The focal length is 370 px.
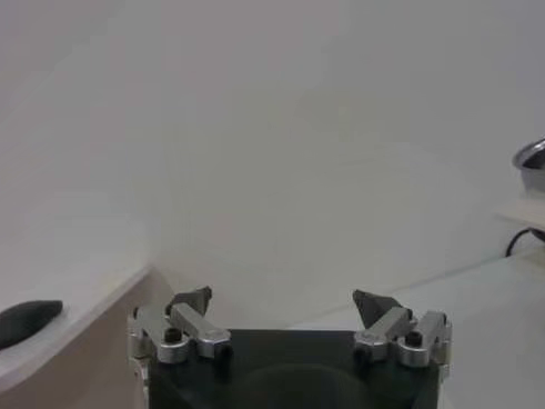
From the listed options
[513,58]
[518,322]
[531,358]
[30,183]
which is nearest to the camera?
[531,358]

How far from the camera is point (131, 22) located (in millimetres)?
587

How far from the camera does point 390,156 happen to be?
61.8 centimetres

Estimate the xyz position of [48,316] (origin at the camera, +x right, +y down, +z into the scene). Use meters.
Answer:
(-0.313, 0.155, 0.501)

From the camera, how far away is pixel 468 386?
1.334ft

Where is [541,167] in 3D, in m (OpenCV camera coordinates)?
(0.298, -0.041, 0.404)

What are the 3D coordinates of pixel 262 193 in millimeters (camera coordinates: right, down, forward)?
(-18, -18, 640)

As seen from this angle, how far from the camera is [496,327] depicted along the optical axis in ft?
1.57

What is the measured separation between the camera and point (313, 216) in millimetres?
644

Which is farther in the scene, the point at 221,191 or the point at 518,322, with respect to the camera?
the point at 221,191

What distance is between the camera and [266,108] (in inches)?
24.02

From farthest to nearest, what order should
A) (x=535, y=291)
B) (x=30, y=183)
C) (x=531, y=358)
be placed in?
1. (x=30, y=183)
2. (x=535, y=291)
3. (x=531, y=358)

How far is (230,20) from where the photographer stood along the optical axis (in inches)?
22.95

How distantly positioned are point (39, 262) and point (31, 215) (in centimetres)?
9.4

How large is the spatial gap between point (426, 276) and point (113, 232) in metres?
0.57

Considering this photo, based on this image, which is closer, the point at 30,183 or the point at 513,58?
the point at 513,58

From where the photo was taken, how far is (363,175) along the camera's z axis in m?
0.63

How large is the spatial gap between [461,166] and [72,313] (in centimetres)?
64.7

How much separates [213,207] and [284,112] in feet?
0.67

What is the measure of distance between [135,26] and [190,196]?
0.29 m

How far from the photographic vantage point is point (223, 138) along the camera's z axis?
2.044 feet

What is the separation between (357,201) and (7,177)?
632 mm

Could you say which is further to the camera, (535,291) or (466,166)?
(466,166)
